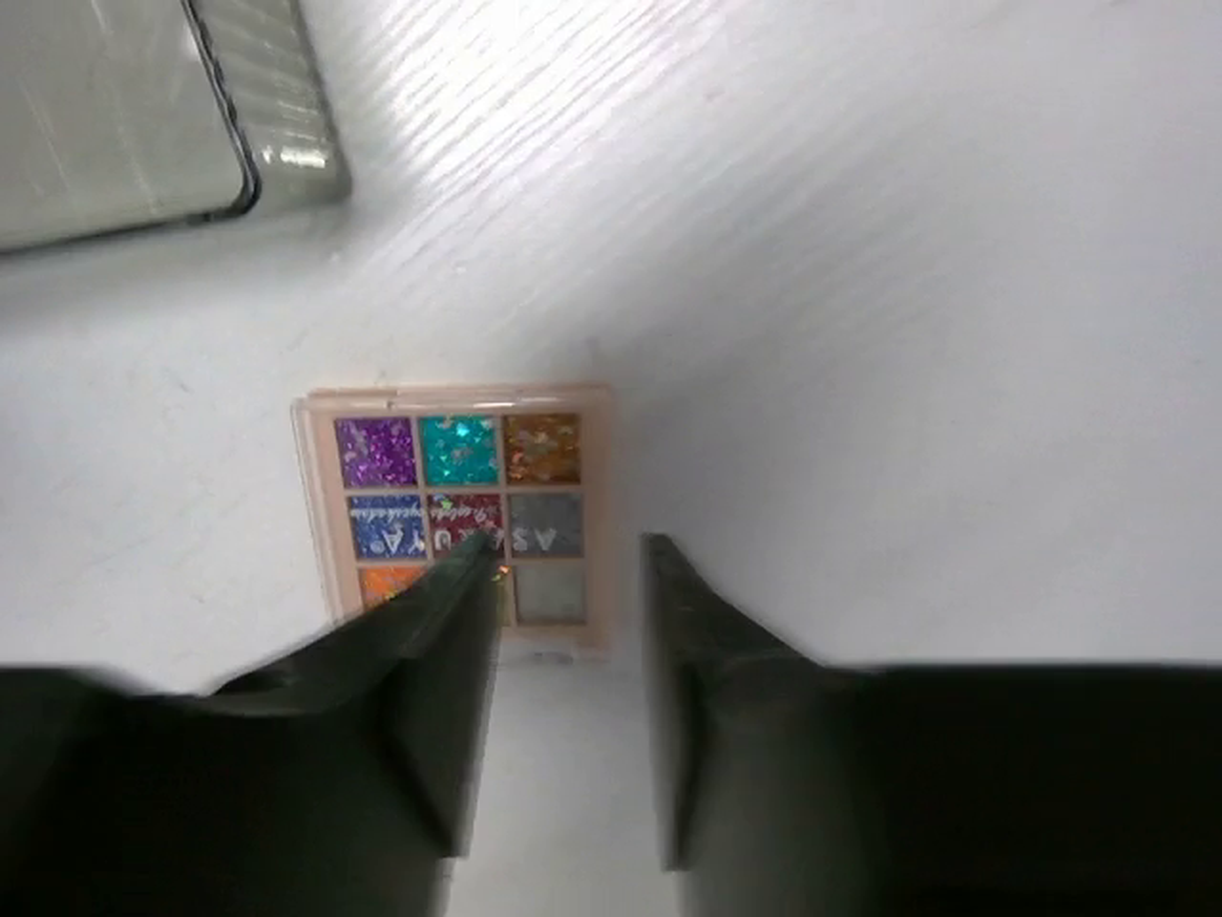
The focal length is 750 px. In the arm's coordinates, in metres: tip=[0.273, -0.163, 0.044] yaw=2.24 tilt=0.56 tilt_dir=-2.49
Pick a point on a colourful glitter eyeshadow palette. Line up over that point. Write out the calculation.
Colourful glitter eyeshadow palette: at (461, 501)
Where the gripper would land: (574, 492)
Error right in the picture ≈ -0.027 m
Error up in the picture ≈ -0.002 m
Picture right, in the arm's axes = (cos(yaw), sin(yaw)) = (cos(2.24), sin(2.24)) = (-0.620, 0.784)
Picture up, in the arm's axes = (-sin(yaw), cos(yaw)) = (-0.784, -0.620)
Move = error right × picture right + error up × picture up = -0.027 × (-0.620, 0.784) + (-0.002) × (-0.784, -0.620) = (0.018, -0.020) m
Target = tip + move = (0.273, -0.163) + (0.018, -0.020) = (0.291, -0.183) m
Length of the move = √(0.018² + (-0.020)²) = 0.027 m
Lined up before moving (within 0.02 m)? 0.027 ≥ 0.02, so no
